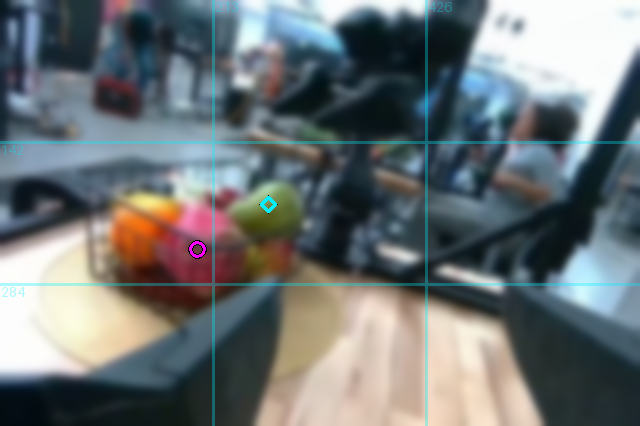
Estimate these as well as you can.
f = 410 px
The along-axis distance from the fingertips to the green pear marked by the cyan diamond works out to 38.2 centimeters.
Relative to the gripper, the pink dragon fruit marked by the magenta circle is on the left.
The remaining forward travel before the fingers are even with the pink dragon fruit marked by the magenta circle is 27.6 centimeters.
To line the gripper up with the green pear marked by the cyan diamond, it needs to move 13.0 centimeters left.
